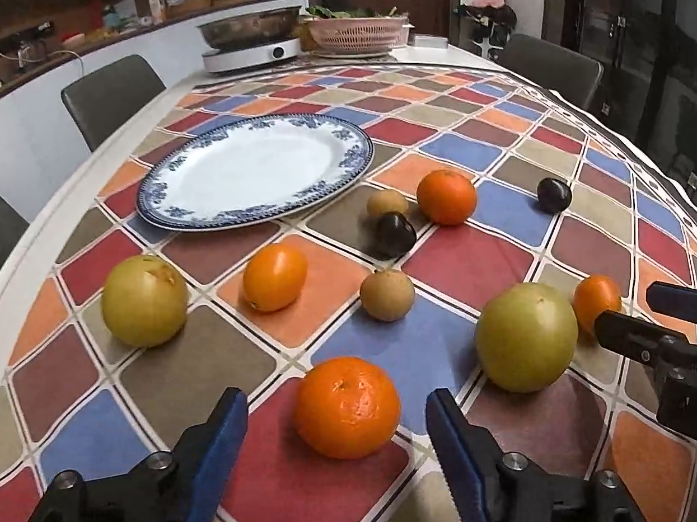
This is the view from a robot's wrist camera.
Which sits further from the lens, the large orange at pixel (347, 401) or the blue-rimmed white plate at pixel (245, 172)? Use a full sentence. Measured from the camera, the farther of the blue-rimmed white plate at pixel (245, 172) and the large orange at pixel (347, 401) is the blue-rimmed white plate.
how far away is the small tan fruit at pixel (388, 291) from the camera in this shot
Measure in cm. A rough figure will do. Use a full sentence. Along the camera's viewing axis, the small tan fruit at pixel (388, 291) is 16 cm out.
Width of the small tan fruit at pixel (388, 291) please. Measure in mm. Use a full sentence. A gripper closing on the small tan fruit at pixel (388, 291) needs an opening of about 26 mm.
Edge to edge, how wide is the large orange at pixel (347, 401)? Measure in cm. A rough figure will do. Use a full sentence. Width-wise, the large orange at pixel (347, 401) comes in at 4 cm.
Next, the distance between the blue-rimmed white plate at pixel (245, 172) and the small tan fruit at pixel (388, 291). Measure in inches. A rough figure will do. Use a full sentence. The small tan fruit at pixel (388, 291) lies at a distance from the blue-rimmed white plate at pixel (245, 172) of about 8 in.
